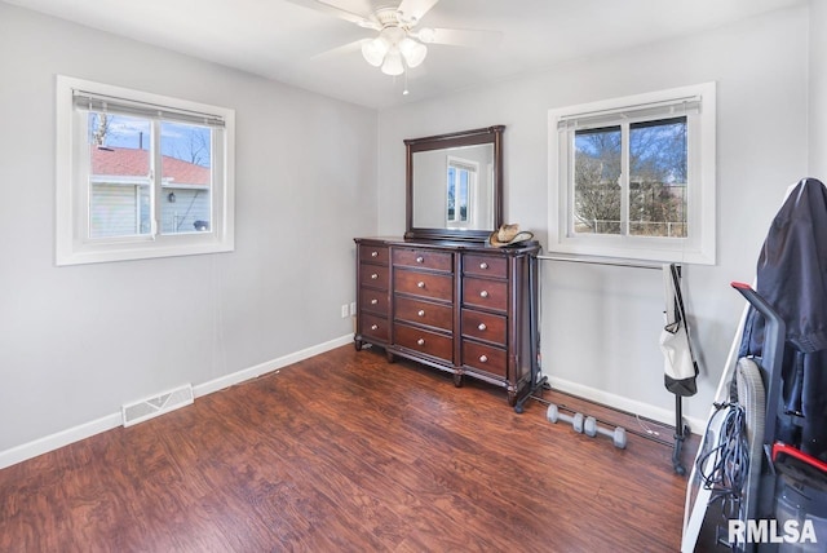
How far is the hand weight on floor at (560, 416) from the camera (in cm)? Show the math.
Endpoints: (546, 411), (583, 424)
True span ≈ 26.0 cm
Apparent span = sqrt((583 - 546)^2 + (424 - 411)^2) = 39 px
Focal length ≈ 390 px
Depth = focal length * true span / apparent span = 390 * 26.0 / 39 = 260.0 cm
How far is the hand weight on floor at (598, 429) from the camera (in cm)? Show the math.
Endpoints: (583, 424), (626, 440)
True span ≈ 28.2 cm
Apparent span = sqrt((626 - 583)^2 + (440 - 424)^2) = 46 px
Depth = focal length * true span / apparent span = 390 * 28.2 / 46 = 239.1 cm
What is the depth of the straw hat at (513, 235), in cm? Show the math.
Endpoints: (487, 242), (532, 232)
True span ≈ 33.5 cm
Apparent span = sqrt((532 - 487)^2 + (242 - 232)^2) = 46 px
Depth = focal length * true span / apparent span = 390 * 33.5 / 46 = 284.0 cm
